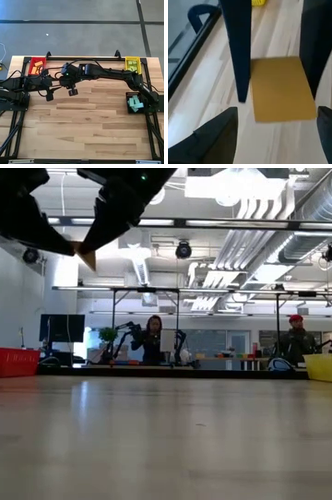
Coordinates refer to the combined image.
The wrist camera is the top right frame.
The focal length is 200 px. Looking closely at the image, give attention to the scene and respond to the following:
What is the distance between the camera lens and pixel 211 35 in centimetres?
55.0

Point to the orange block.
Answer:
[282,89]

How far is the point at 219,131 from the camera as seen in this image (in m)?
0.076

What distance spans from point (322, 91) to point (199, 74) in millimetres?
263

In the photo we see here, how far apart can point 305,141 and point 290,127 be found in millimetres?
32

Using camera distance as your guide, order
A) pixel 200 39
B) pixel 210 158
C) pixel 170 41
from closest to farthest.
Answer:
1. pixel 210 158
2. pixel 200 39
3. pixel 170 41

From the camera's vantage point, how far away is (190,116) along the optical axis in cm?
38.4

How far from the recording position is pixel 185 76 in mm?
465

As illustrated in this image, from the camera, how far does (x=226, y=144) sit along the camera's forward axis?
82 mm

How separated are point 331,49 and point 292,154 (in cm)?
22.0

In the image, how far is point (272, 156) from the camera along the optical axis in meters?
0.291

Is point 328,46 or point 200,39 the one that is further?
point 200,39

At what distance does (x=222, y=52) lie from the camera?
48.6 cm

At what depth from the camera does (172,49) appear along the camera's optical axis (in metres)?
2.243

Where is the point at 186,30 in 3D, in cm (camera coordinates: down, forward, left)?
(-61.0, 244.8, 74.7)

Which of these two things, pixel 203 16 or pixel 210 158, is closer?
pixel 210 158

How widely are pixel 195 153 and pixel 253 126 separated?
27.6cm

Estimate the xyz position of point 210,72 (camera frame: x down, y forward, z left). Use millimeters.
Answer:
(-21, 450, 86)
